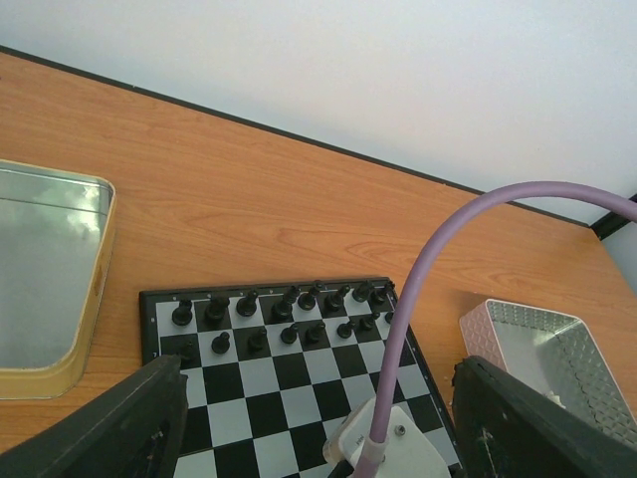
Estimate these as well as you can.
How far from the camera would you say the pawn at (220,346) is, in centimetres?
approximately 33.7 centimetres
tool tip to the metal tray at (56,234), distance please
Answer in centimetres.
approximately 36.5 centimetres
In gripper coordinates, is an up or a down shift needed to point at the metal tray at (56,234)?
down
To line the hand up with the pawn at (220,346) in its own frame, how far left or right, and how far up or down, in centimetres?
8.6 centimetres to the left and 15.3 centimetres down
